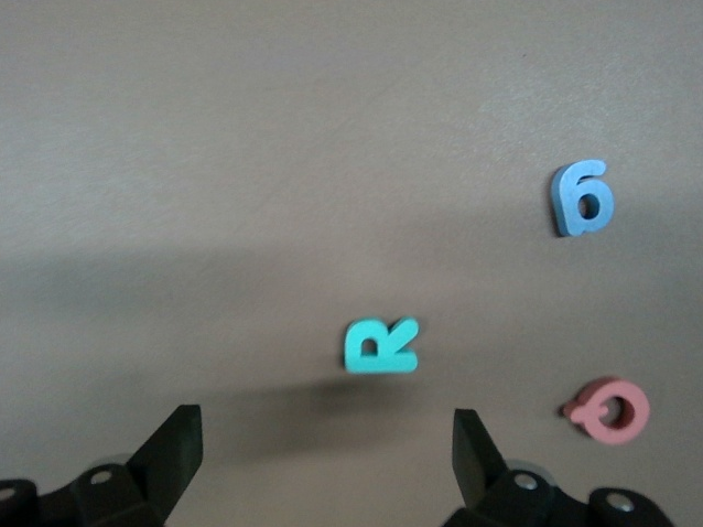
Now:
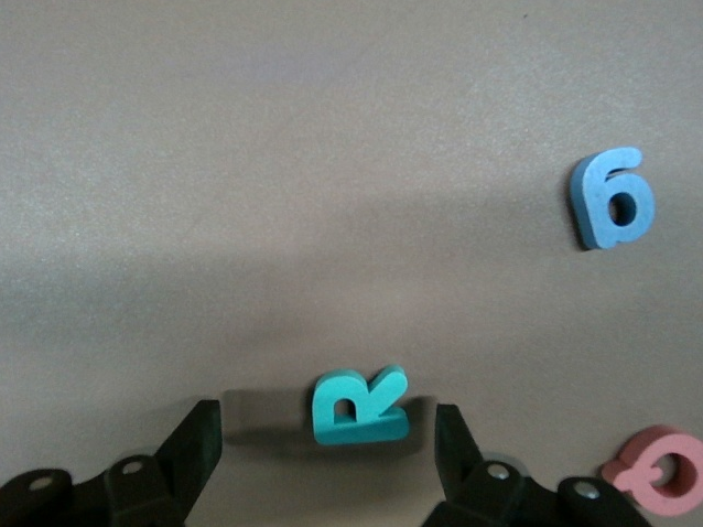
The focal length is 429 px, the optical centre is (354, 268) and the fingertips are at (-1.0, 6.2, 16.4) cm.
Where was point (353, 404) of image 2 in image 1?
[375, 343]
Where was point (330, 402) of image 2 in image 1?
[358, 341]
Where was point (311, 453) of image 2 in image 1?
[338, 383]
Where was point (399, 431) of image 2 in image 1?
[410, 366]
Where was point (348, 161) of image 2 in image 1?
[383, 159]
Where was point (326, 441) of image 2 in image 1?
[354, 370]
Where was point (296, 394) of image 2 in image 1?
[333, 333]
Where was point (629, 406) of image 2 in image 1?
[588, 360]
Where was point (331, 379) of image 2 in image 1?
[360, 323]
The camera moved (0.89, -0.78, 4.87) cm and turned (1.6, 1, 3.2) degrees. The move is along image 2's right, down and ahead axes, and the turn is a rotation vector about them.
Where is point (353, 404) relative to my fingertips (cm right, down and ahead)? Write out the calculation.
Same point in image 1: (375, 343)
Lens distortion: small
With the camera's turn undone = (375, 343) rotated by (-1.6, -1, -3.2) degrees = (372, 354)
Disparity in y = 354 - 404 = -50 px
Pixels from centre = 354 - 268 = 86 px
Depth = (focal length * move down - pixels from centre * move ahead) / disparity = (429 * (-0.78) - 86 * 4.87) / (-50) = (-334.62 - 418.82) / (-50) = -753.44 / (-50) = 15.1 cm
Right of the camera = (x - centre x) * depth / focal length = (353 - 354) * 15.1 / 429 = 0.0 cm
Down from the camera = (y - centre y) * depth / focal length = (404 - 268) * 15.1 / 429 = 4.8 cm
From the fingertips = (right, down, depth) - fingertips = (0.0, 4.8, 15.1) - (-1.0, 6.2, 16.4) = (1.0, -1.4, -1.3) cm
Is that point where the fingertips would close? maybe
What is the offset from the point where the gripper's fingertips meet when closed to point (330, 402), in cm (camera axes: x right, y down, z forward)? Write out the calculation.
Same point in image 1: (358, 341)
Lens distortion: small
With the camera's turn undone = (358, 341) rotated by (-1.6, -1, -3.2) degrees = (355, 353)
Disparity in y = 353 - 402 = -49 px
Pixels from centre = 353 - 268 = 85 px
Depth = (focal length * move down - pixels from centre * move ahead) / disparity = (429 * (-0.78) - 85 * 4.87) / (-49) = (-334.62 - 413.95) / (-49) = -748.57 / (-49) = 15.3 cm
Right of the camera = (x - centre x) * depth / focal length = (330 - 354) * 15.3 / 429 = -0.9 cm
Down from the camera = (y - centre y) * depth / focal length = (402 - 268) * 15.3 / 429 = 4.8 cm
From the fingertips = (right, down, depth) - fingertips = (-0.9, 4.8, 15.3) - (-1.0, 6.2, 16.4) = (0.1, -1.4, -1.1) cm
Is that point where the fingertips would close? maybe
